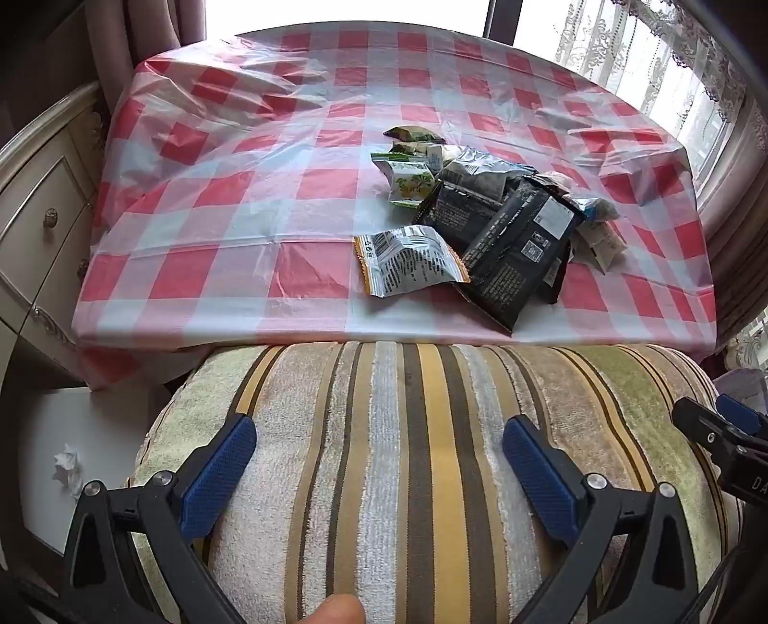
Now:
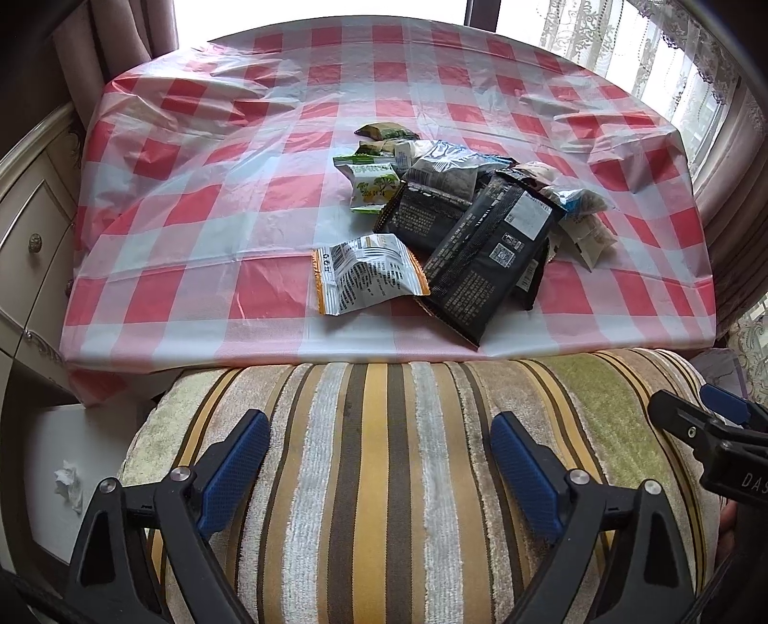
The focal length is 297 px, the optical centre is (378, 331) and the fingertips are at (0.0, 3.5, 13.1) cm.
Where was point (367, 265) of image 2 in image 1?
[412, 251]
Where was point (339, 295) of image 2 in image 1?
[384, 279]
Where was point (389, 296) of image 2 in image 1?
[431, 283]
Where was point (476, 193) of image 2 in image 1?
[505, 196]
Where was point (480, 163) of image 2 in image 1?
[507, 169]
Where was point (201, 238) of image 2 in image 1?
[235, 220]
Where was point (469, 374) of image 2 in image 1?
[512, 354]
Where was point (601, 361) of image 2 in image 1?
[620, 351]
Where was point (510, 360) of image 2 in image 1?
[541, 346]
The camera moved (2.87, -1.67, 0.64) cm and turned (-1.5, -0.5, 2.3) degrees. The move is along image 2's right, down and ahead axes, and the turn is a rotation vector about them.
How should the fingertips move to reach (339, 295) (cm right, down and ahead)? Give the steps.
Same point in image 1: (384, 279)
Lens distortion: small
Corrected for the turn = (384, 279) rotated by (1.5, 0.5, -2.3) degrees = (384, 271)
Parallax in x = 384 - 339 = 45 px
Pixels from centre = 384 - 378 = 6 px
Depth = (focal length · move right - pixels from centre · move ahead) / parallax = (297 · 2.87 - 6 · 0.64) / 45 = (852.39 - 3.84) / 45 = 848.55 / 45 = 18.9 cm
Right of the camera = (x - centre x) · depth / focal length = (339 - 378) · 18.9 / 297 = -2.5 cm
Down from the camera = (y - centre y) · depth / focal length = (295 - 331) · 18.9 / 297 = -2.3 cm
From the fingertips = (right, down, depth) - fingertips = (-2.5, -2.3, 18.9) - (0.0, 3.5, 13.1) = (-2.5, -5.8, 5.8) cm
Between the fingers? no
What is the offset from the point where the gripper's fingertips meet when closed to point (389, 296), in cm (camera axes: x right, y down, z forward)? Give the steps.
Same point in image 1: (431, 283)
Lens distortion: small
Corrected for the turn = (431, 283) rotated by (1.5, 0.5, -2.3) degrees = (432, 273)
Parallax in x = 432 - 389 = 43 px
Pixels from centre = 432 - 378 = 54 px
Depth = (focal length · move right - pixels from centre · move ahead) / parallax = (297 · 2.87 - 54 · 0.64) / 43 = (852.39 - 34.56) / 43 = 817.83 / 43 = 19.0 cm
Right of the camera = (x - centre x) · depth / focal length = (389 - 378) · 19.0 / 297 = 0.7 cm
Down from the camera = (y - centre y) · depth / focal length = (296 - 331) · 19.0 / 297 = -2.2 cm
From the fingertips = (right, down, depth) - fingertips = (0.7, -2.2, 19.0) - (0.0, 3.5, 13.1) = (0.7, -5.7, 5.9) cm
Between the fingers? no
